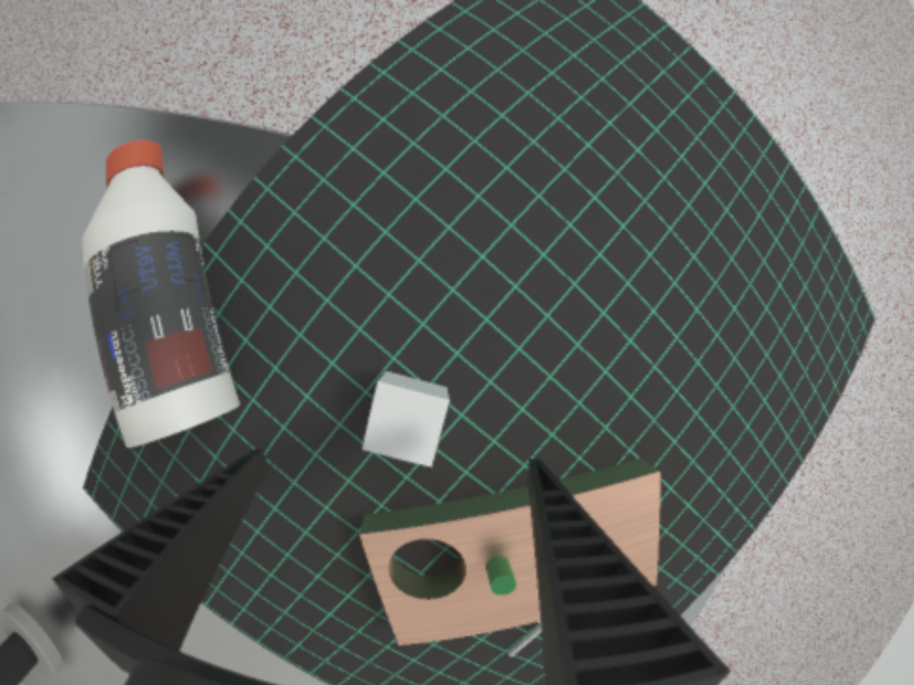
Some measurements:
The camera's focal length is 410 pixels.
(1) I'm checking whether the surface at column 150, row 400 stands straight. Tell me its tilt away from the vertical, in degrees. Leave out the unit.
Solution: 73
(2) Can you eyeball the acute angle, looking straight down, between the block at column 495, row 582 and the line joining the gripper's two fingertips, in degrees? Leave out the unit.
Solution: 9
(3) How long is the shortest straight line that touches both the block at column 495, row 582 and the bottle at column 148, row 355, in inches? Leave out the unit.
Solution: 3.1
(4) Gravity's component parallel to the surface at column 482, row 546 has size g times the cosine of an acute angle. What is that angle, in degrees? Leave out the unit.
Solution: 90
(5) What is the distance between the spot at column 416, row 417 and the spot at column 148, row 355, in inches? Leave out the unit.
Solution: 4.3
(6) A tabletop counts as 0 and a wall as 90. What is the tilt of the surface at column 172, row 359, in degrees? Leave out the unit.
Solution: 46
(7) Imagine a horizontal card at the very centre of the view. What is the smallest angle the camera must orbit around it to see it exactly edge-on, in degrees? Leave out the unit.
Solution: 85
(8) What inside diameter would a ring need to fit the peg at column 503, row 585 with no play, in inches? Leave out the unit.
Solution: 0.5
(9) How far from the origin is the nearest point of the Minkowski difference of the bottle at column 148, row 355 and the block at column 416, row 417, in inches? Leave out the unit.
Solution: 2.3
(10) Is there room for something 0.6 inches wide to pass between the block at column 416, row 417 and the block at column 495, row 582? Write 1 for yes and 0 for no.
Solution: 1
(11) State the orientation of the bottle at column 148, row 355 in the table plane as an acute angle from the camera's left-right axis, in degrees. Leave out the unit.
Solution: 75
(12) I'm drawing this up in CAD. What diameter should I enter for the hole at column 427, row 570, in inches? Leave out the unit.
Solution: 1.5
